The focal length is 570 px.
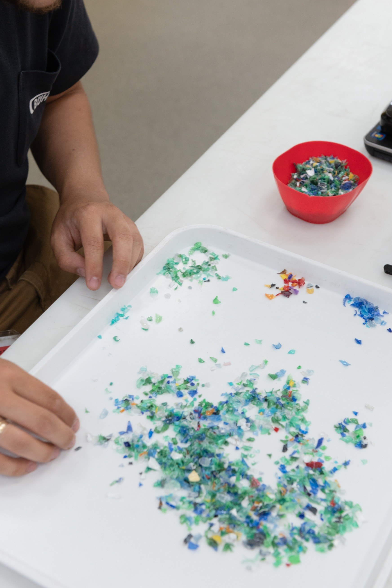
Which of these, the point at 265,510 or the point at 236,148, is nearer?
the point at 265,510

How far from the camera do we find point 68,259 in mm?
859

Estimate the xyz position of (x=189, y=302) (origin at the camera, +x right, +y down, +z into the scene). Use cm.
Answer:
(-1, 1, 82)

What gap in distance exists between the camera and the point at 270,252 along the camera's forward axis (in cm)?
85

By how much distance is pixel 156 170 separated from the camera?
229cm

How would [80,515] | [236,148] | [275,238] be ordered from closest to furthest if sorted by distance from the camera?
[80,515] → [275,238] → [236,148]

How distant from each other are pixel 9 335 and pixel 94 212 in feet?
0.76

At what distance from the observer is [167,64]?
9.11 ft

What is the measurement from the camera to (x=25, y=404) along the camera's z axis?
0.61 metres

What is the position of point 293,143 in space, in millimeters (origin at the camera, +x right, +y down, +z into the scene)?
(183, -286, 1067)

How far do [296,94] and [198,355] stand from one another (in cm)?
70

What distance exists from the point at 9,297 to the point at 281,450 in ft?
1.95

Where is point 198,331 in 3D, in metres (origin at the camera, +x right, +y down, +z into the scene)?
(0.00, 0.05, 0.78)

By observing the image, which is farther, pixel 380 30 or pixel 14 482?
pixel 380 30

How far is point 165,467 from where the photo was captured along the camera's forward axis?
24.9 inches

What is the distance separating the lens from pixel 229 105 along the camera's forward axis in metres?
2.56

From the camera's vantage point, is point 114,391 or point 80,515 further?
point 114,391

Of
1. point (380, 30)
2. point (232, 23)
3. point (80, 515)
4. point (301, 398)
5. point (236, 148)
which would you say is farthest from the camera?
point (232, 23)

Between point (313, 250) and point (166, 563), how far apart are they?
0.51m

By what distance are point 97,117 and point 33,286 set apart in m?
1.67

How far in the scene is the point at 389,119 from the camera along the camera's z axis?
100 centimetres

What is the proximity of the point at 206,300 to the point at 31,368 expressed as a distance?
0.85 ft

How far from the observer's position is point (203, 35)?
2962 mm
